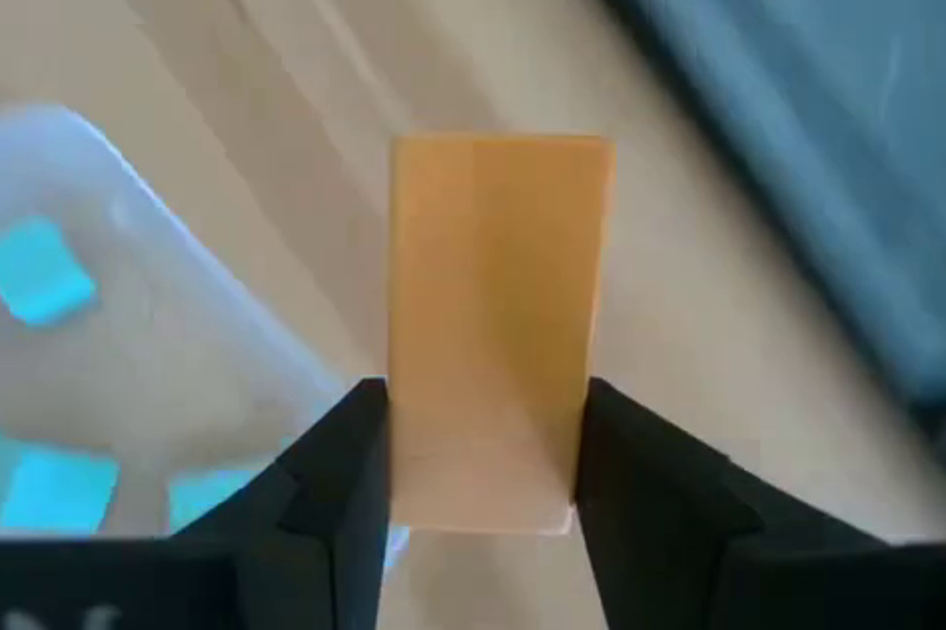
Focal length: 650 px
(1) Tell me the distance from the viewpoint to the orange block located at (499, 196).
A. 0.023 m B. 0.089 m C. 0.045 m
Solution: B. 0.089 m
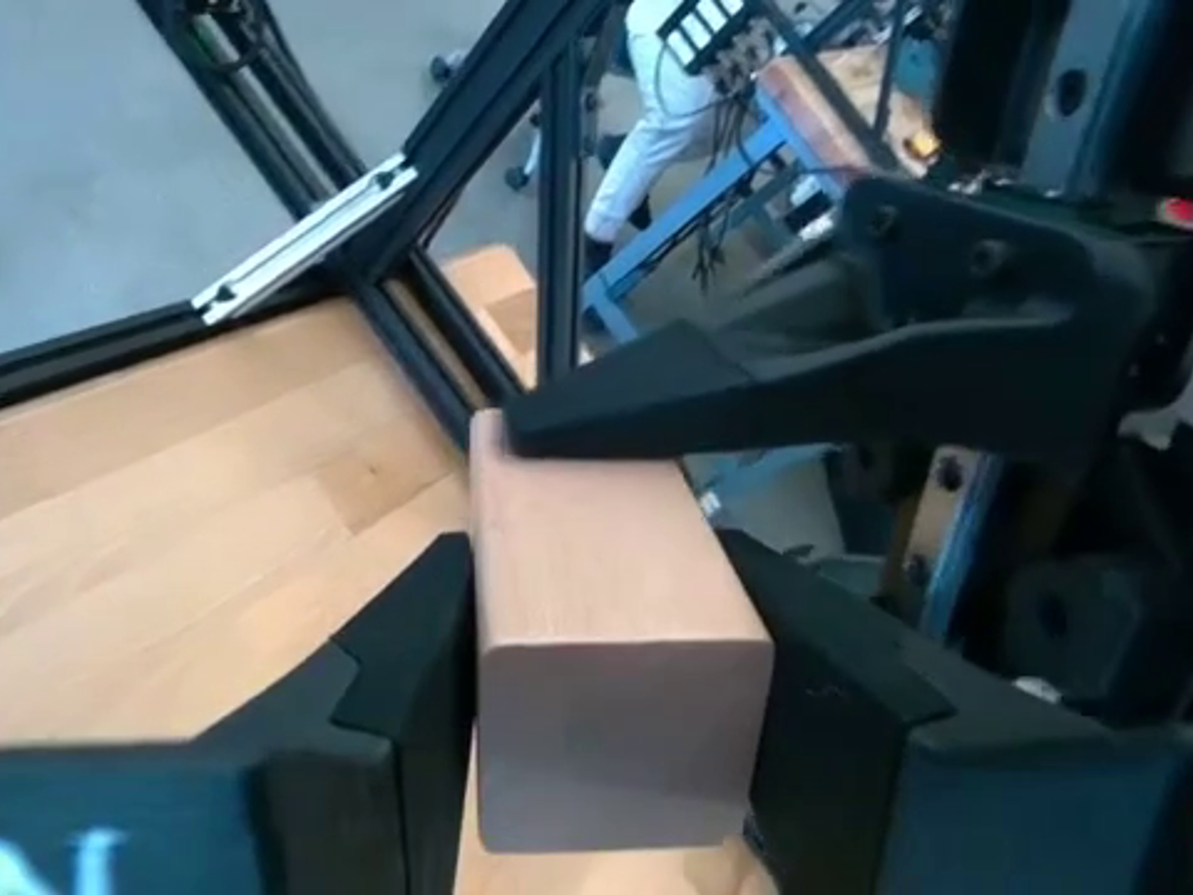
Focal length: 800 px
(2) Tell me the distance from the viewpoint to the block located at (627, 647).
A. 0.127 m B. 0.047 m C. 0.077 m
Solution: C. 0.077 m
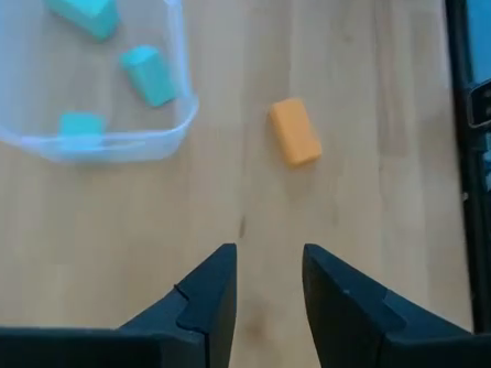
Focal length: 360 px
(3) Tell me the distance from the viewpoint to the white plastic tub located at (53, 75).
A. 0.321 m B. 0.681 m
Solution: A. 0.321 m
